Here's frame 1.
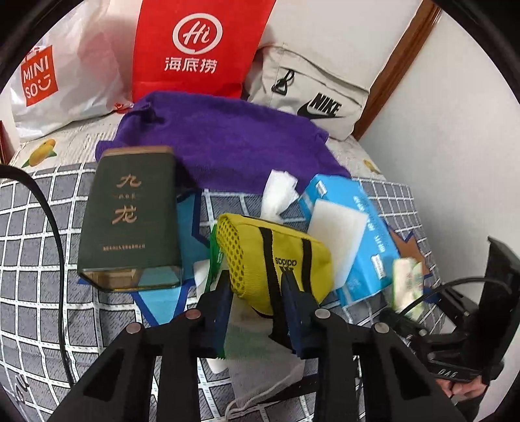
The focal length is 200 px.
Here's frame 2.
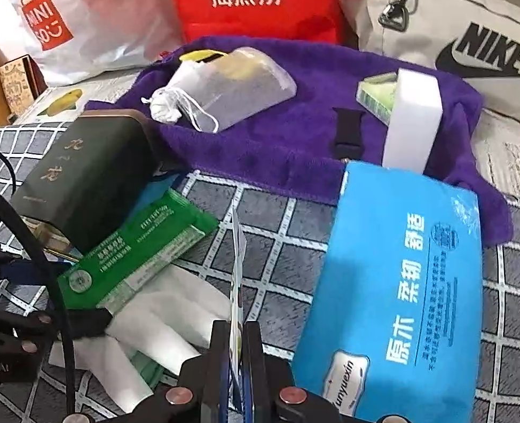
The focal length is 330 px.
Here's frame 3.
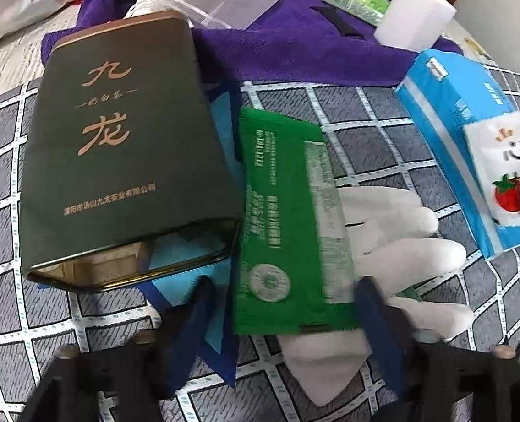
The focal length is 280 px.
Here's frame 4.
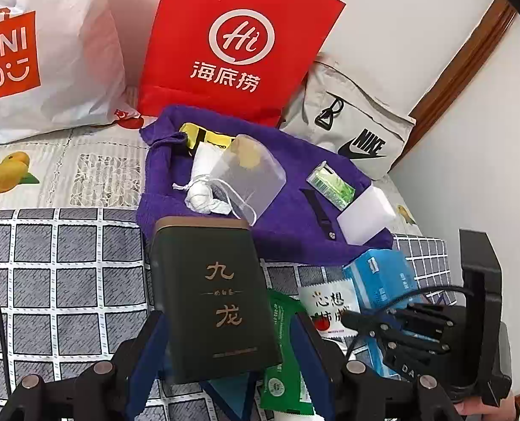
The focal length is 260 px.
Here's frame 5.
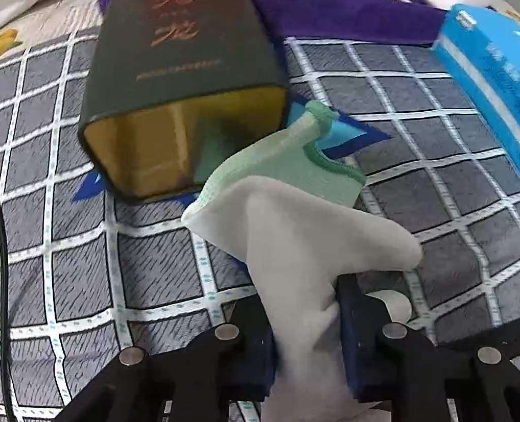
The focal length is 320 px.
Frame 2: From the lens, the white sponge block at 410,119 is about 19.6 cm away.
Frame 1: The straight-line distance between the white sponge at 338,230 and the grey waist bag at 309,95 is 33.5 cm.
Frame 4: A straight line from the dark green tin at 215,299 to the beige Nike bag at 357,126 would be 41.5 cm long.
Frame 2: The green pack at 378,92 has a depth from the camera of 28.7 cm.
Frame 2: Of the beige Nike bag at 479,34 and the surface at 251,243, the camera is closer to the surface at 251,243.
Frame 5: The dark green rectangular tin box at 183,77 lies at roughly 9.8 cm from the camera.
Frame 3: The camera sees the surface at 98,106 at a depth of 8.5 cm.
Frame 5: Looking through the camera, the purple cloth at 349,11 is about 18.5 cm away.
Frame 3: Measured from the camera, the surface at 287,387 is 11.1 cm away.
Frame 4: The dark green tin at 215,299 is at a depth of 16.3 cm.
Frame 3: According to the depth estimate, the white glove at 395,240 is 13.3 cm from the camera.
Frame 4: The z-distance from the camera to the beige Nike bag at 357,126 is 44.5 cm.
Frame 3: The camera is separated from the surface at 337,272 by 12.2 cm.
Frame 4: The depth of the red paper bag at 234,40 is 29.0 cm.
